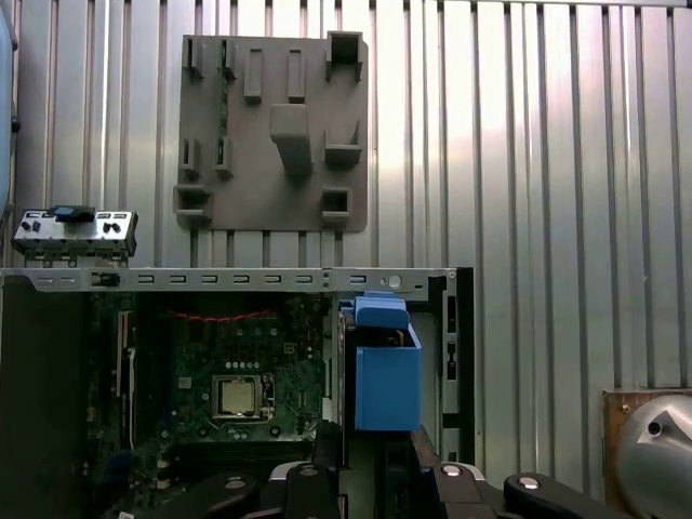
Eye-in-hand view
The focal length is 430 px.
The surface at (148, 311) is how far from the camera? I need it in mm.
Around 399 mm.
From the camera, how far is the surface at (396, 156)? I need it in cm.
Around 48.5 cm.
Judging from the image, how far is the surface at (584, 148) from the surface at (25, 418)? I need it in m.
Around 0.621 m.
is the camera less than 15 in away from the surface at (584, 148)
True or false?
False.
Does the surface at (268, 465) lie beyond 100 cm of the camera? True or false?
False.
